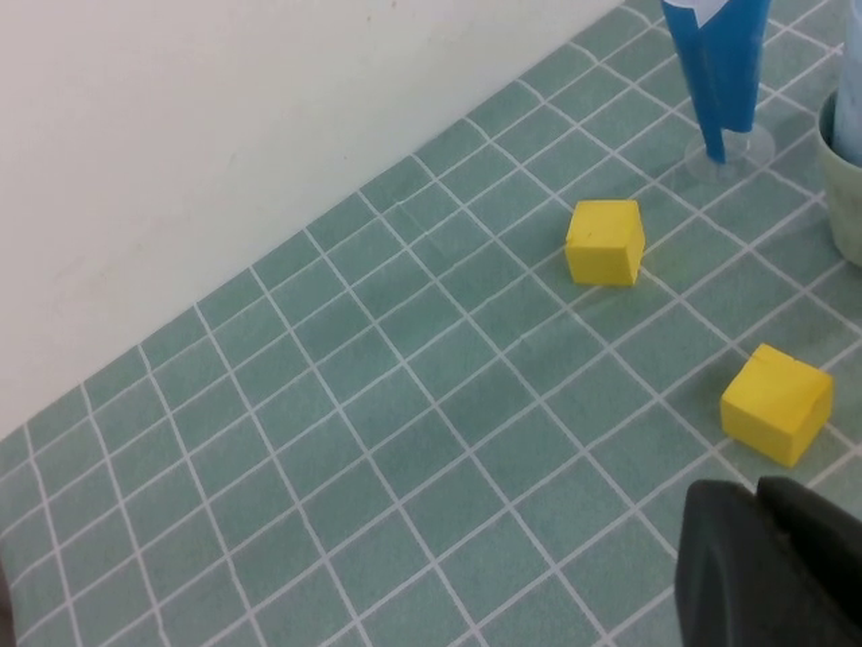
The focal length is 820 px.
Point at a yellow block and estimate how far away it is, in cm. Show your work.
Location: (776, 405)
Edge pixels: (734, 380), (820, 428)
Span in the image = √((820 − 734)² + (428 − 380)²) = 98 px
Actual span ≈ 4.5 cm
Distance = focal length × actual span ÷ span in the image = 820 × 4.5 ÷ 98 = 37.7 cm
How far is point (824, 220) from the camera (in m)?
0.468
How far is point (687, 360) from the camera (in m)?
0.445
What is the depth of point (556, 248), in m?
0.525
